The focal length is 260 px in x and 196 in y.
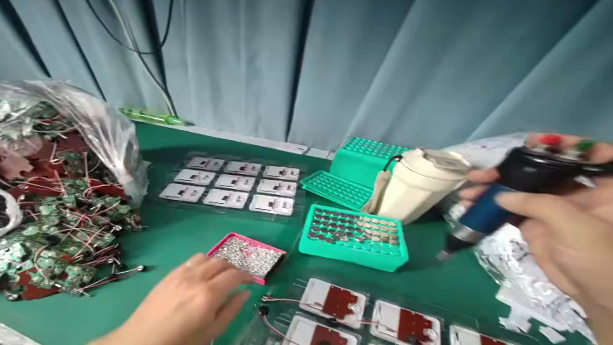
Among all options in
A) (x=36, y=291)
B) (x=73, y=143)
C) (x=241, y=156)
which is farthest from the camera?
(x=241, y=156)

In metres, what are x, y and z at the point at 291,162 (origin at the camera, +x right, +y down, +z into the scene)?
(-0.036, -0.026, 0.595)

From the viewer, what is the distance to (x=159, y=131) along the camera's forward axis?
641 mm

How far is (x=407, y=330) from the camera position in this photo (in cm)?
27.2

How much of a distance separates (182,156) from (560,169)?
541 millimetres

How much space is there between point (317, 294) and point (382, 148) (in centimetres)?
38.7

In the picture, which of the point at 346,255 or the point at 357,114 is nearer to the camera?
the point at 346,255

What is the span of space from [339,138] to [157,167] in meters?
0.423

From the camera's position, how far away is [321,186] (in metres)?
0.514

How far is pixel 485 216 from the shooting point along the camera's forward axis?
0.786 ft

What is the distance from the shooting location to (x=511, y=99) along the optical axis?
556mm

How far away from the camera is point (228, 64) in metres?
0.610

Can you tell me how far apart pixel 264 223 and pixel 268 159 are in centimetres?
23.5

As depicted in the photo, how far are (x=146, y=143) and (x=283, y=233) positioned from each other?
44.0 centimetres

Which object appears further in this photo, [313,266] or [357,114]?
[357,114]

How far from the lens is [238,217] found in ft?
1.308

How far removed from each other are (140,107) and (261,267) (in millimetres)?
738

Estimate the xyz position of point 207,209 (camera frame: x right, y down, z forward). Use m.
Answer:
(-0.159, 0.077, 0.400)

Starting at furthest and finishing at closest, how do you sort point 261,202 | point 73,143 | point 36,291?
point 261,202, point 73,143, point 36,291

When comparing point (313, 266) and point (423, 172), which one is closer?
point (313, 266)

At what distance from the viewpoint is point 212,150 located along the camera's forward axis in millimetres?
587

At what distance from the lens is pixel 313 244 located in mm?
336

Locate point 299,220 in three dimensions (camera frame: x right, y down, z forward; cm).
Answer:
(-1.1, 10.2, 42.0)
